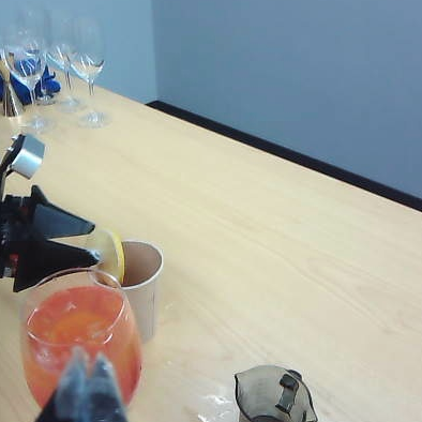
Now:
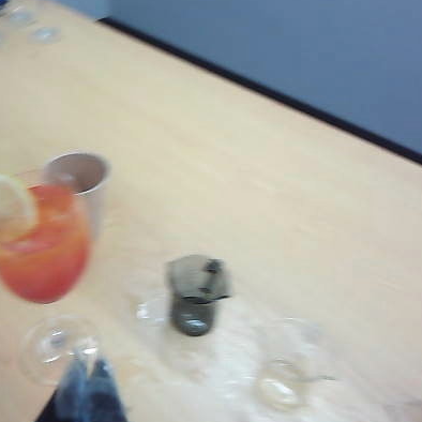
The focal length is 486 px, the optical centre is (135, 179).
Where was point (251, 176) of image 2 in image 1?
[322, 264]
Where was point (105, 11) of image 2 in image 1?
[154, 94]
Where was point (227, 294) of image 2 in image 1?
[312, 418]
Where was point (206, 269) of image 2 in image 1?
[281, 383]
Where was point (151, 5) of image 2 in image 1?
[198, 88]
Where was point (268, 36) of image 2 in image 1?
[320, 112]
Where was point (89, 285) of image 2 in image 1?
[142, 396]
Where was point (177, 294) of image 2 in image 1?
[248, 412]
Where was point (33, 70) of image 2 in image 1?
[83, 154]
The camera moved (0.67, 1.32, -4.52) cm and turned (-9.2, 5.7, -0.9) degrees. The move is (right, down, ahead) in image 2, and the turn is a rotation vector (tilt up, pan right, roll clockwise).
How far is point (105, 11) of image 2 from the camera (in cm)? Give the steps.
In image 1: (154, 94)
Lens distortion: small
With the camera's turn undone = (154, 94) rotated by (9.2, -5.7, 0.9) degrees = (107, 10)
Parallax in x = 107 − 105 = 2 px, too small to triangulate
Depth by eye ≈ 284.1 cm
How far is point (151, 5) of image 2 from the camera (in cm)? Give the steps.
In image 1: (198, 88)
Lens distortion: small
With the camera's turn undone = (198, 88) rotated by (9.2, -5.7, 0.9) degrees = (153, 6)
Parallax in x = 153 − 151 = 2 px, too small to triangulate
Depth by eye ≈ 257.9 cm
